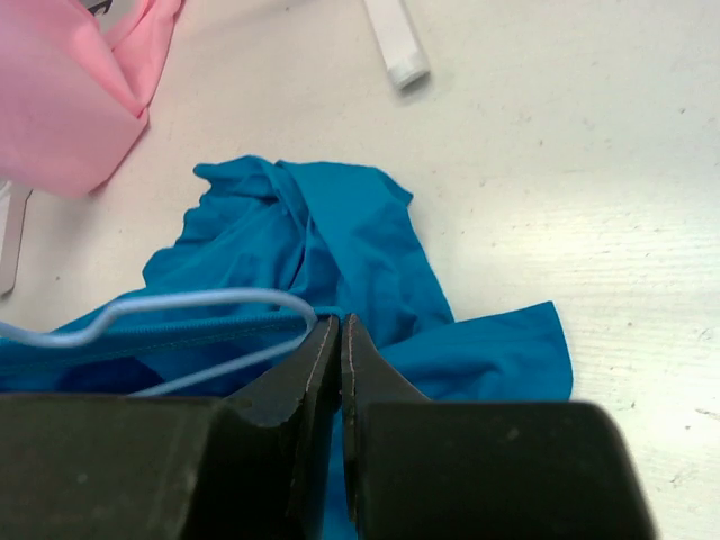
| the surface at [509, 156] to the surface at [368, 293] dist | 14 centimeters |
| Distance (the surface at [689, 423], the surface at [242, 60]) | 52 centimeters |
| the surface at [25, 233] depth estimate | 59 centimeters |
